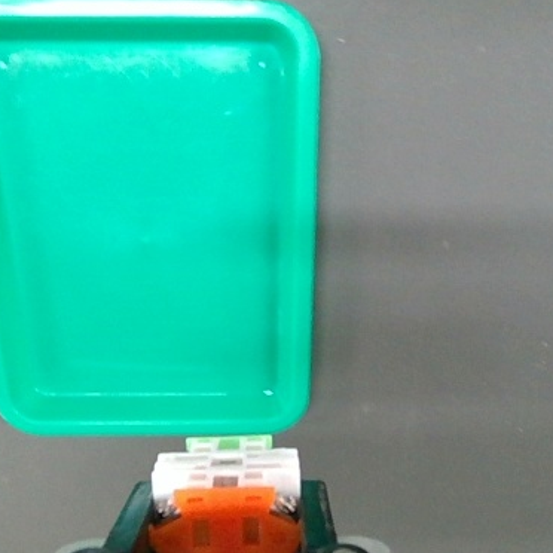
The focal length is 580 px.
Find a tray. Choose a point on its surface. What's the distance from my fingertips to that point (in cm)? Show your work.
Where the fingertips would meet: at (231, 539), depth ~ 16.4 cm
Tray: at (130, 140), depth ~ 43.1 cm
Ahead = object depth - fingertip depth = 43.1 - 16.4 = 26.7 cm
Right of the fingertips ~ -9.3 cm
Down from the fingertips ~ -19.8 cm
Total distance = sqrt(ahead**2 + right**2 + down**2) = sqrt(26.7**2 + (-9.3)**2 + (-19.8)**2) = 34.5 cm
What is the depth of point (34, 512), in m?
0.556
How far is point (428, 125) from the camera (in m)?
0.433
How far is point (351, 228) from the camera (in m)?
0.461
